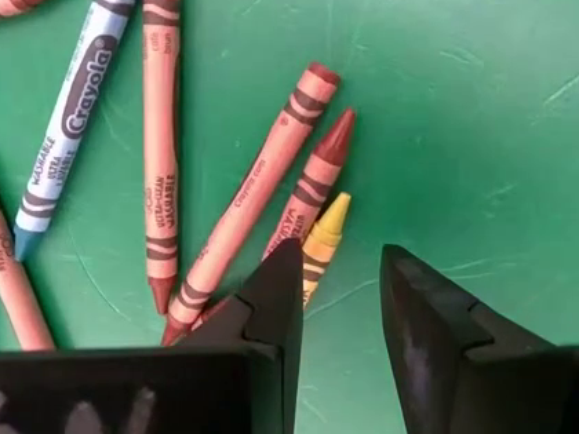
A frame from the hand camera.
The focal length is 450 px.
> Sweeping upward from the bottom border of the picture, would the reddish crayon at pixel column 328, row 156 be reached after the yellow crayon at pixel column 326, row 234?
yes
> Plotting raw top-origin pixel (x, y) centers on a standard y-up chart, which point sits nearer the chart's bottom, the reddish crayon at pixel column 328, row 156 or the yellow crayon at pixel column 326, row 234?
the reddish crayon
